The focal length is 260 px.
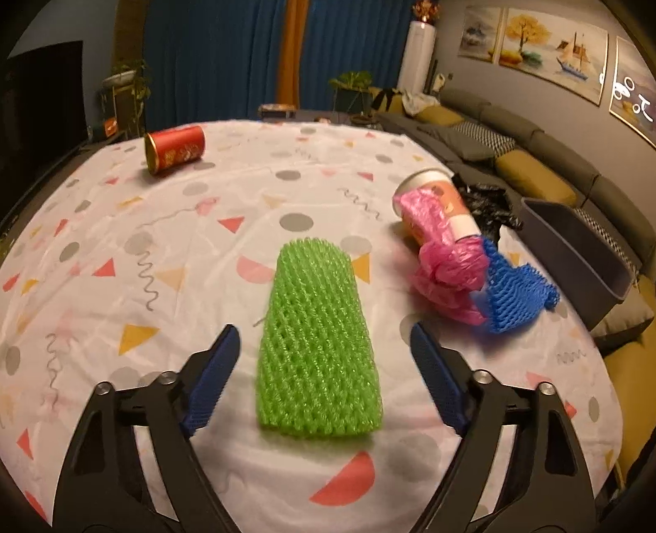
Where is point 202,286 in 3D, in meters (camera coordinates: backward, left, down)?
(-0.168, 0.091, 0.015)

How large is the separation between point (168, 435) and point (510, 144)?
86.82 inches

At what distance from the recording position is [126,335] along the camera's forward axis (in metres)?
0.127

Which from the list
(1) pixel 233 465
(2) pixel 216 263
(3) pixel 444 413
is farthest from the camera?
(2) pixel 216 263

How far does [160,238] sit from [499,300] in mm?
288

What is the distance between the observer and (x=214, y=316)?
6.03 inches

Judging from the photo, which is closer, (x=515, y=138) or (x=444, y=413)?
(x=444, y=413)

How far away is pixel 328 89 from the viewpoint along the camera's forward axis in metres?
2.551

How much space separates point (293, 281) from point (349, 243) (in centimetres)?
8.8

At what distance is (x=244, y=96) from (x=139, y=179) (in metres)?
2.907

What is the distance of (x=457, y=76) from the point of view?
203.5 centimetres

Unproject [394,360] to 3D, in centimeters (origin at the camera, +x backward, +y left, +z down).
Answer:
(-15.0, -4.2, 6.0)

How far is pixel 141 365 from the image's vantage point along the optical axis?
0.116 metres

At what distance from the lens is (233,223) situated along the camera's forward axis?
0.223m

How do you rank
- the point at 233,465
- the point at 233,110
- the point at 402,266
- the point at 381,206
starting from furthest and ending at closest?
the point at 233,110 → the point at 381,206 → the point at 402,266 → the point at 233,465

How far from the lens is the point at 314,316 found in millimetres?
136

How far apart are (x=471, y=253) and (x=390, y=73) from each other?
11.547ft

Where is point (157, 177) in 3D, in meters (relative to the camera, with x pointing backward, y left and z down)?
(-0.273, 0.234, -0.122)

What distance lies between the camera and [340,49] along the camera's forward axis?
7.175ft

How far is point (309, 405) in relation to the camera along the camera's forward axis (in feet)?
0.343

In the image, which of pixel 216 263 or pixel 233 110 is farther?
pixel 233 110

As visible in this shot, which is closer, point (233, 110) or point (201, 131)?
point (201, 131)

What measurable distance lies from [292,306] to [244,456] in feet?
0.293
